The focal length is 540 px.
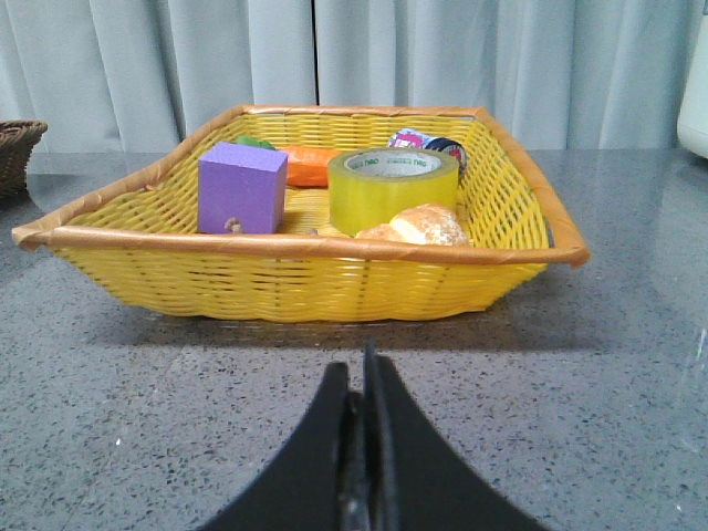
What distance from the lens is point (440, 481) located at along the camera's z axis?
70 mm

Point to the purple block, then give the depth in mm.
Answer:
[242, 186], 413 mm

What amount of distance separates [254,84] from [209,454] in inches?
23.40

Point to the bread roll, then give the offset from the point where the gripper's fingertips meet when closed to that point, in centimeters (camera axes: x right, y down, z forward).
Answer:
(420, 227), offset (3.8, -4.7, 20.0)

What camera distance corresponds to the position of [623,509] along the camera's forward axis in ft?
0.659

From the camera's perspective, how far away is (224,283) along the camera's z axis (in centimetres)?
28.5

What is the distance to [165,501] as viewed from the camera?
0.686 ft

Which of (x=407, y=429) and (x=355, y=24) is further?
(x=355, y=24)

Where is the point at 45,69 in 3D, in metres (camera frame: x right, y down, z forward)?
(-0.411, -0.248, 0.743)

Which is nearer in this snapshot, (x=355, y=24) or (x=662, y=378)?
(x=662, y=378)

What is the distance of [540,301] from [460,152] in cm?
22.2

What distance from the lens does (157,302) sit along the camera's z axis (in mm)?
306

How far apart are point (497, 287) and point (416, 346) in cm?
5.5

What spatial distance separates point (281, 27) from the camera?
0.698 meters

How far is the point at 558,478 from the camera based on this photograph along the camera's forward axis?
215 millimetres

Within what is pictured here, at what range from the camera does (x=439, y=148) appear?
51.7cm

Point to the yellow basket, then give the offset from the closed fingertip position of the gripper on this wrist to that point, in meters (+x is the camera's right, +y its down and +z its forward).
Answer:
[299,280], offset (-0.029, -0.018, 0.163)

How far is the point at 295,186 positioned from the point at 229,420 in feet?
1.129

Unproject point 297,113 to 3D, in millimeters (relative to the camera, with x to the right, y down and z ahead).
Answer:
(-60, -156, 611)

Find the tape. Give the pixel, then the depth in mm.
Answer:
(394, 186), 411 mm

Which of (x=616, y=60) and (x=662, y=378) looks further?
(x=616, y=60)
